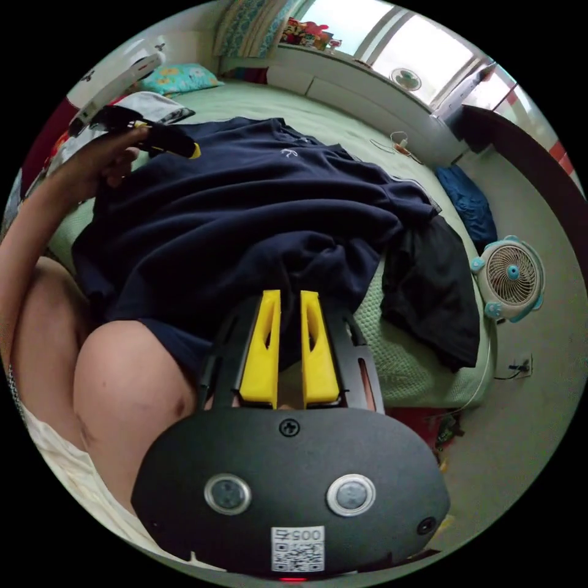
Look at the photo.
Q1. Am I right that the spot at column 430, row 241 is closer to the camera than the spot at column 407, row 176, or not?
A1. Yep.

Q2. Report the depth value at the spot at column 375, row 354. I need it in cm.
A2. 18.5 cm.

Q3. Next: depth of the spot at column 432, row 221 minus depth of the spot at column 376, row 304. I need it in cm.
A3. 7.0 cm.

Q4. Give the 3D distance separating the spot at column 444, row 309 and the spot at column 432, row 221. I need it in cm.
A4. 19.1 cm.

